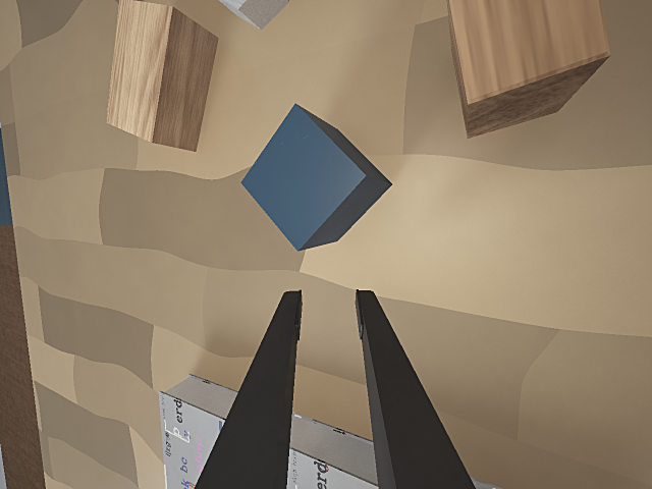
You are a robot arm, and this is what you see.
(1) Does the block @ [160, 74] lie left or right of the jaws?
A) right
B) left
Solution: B) left
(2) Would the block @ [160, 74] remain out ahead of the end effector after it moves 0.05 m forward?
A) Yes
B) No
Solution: A) Yes
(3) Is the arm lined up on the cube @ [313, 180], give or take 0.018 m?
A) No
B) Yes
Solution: A) No
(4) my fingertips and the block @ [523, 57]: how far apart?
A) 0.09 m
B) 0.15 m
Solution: A) 0.09 m
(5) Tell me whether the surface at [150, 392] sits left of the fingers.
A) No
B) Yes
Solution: B) Yes
